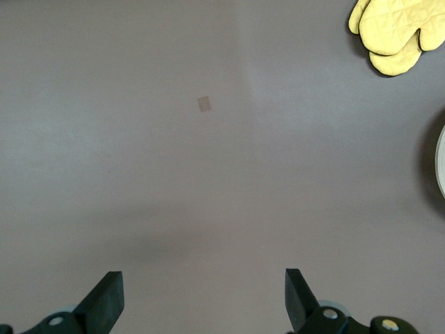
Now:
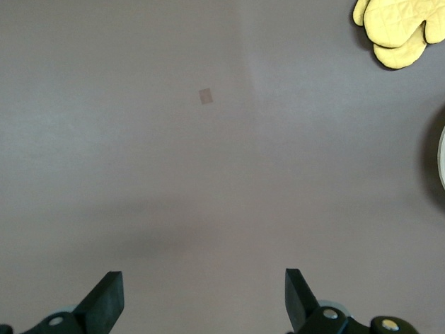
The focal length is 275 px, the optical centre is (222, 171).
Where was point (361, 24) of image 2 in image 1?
[357, 32]
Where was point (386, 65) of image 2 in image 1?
[382, 72]
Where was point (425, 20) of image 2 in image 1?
[419, 28]
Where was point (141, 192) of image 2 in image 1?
[141, 199]
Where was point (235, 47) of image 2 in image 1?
[233, 56]
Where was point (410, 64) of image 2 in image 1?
[406, 70]
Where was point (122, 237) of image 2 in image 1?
[122, 244]
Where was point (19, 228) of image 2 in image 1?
[19, 235]
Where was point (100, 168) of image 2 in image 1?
[99, 175]
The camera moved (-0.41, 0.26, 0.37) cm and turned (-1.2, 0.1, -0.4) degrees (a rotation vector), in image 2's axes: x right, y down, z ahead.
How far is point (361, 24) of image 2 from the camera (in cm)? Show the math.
In image 1: (357, 32)
Lens distortion: small
Corrected for the turn = (357, 32) rotated by (1.2, -0.1, 0.4) degrees = (359, 26)
Disparity in x = 359 − 361 = -2 px, too small to triangulate
Depth by eye ≈ 53.8 cm
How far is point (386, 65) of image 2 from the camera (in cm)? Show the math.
In image 1: (382, 72)
Lens distortion: small
Corrected for the turn = (382, 72) rotated by (1.2, -0.1, 0.4) degrees = (383, 67)
Disparity in x = 383 − 386 = -3 px, too small to triangulate
Depth by eye ≈ 54.3 cm
